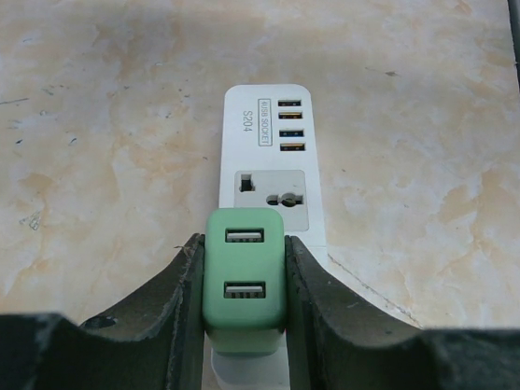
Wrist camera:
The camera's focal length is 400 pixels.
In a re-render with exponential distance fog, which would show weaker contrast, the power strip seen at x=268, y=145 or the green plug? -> The power strip.
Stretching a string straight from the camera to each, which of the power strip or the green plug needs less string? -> The green plug.
